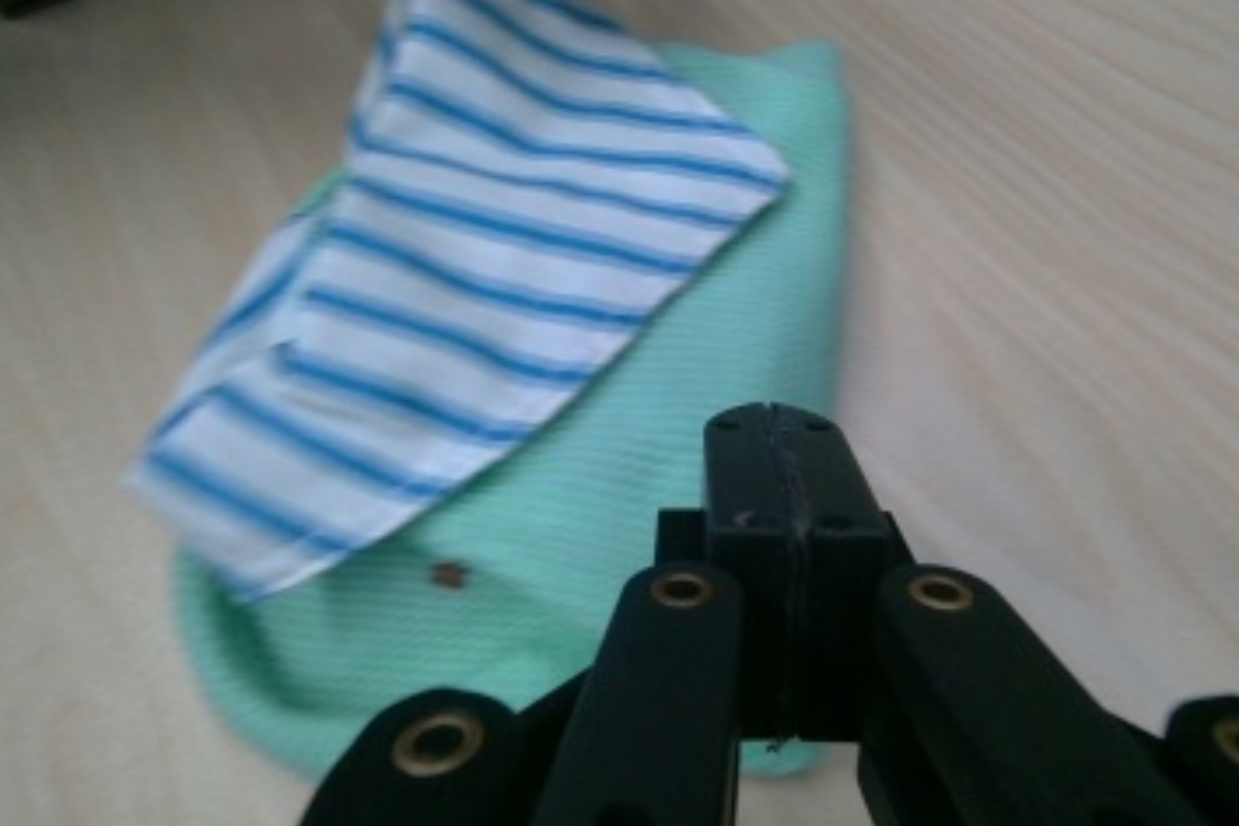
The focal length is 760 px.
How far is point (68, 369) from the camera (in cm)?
17.9
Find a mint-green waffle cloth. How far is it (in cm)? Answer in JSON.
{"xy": [316, 656], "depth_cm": 14.1}
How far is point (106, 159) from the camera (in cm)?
21.6
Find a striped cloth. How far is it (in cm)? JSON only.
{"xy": [551, 176], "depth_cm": 18.7}
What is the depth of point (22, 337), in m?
0.18
